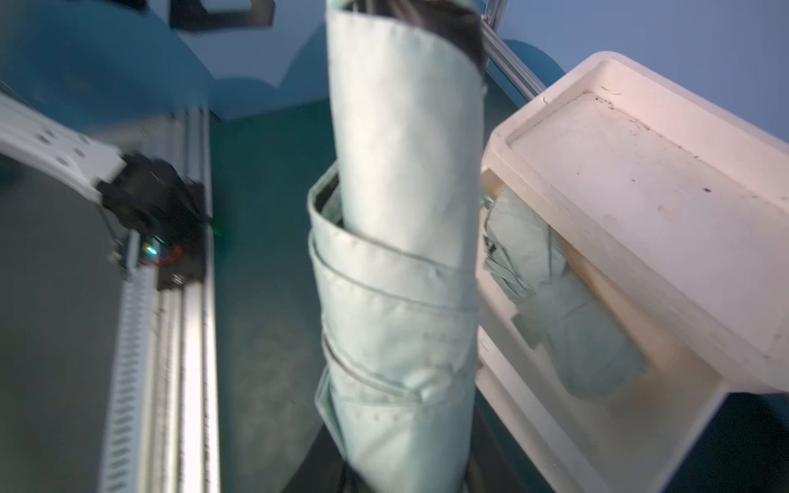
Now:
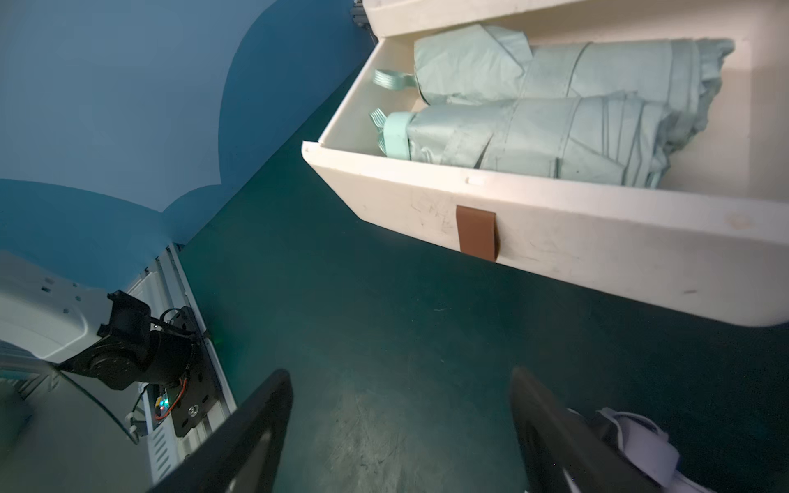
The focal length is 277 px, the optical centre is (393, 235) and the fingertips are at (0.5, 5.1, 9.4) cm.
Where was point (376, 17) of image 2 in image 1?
[492, 156]
